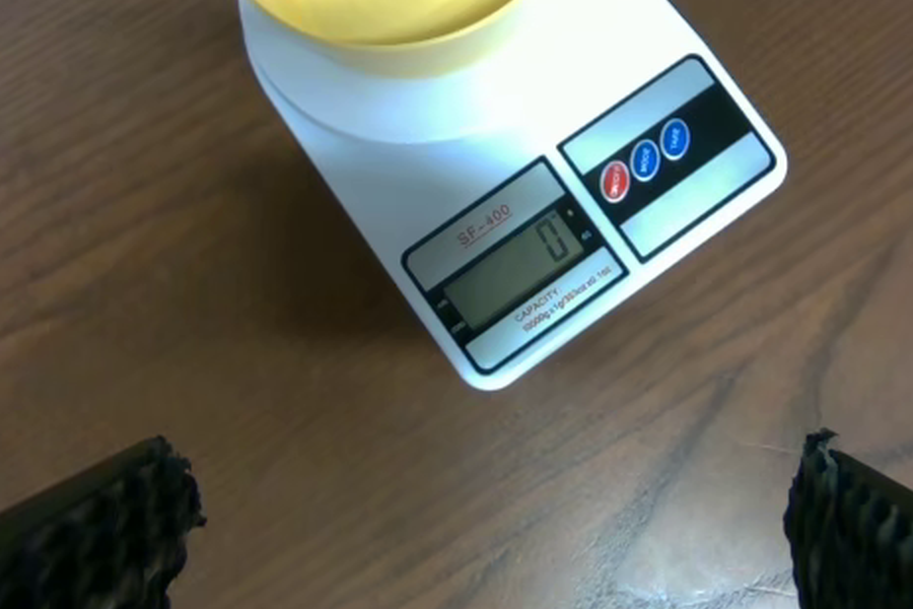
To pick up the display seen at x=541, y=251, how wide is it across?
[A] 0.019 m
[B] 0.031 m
A
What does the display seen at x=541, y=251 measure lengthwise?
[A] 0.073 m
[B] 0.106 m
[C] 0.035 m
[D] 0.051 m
D
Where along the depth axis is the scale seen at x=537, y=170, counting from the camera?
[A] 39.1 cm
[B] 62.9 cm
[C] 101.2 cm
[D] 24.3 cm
D
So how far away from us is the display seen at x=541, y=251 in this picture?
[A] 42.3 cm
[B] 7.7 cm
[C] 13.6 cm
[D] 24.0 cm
D
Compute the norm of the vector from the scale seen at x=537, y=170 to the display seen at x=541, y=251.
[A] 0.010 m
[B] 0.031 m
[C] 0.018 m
B
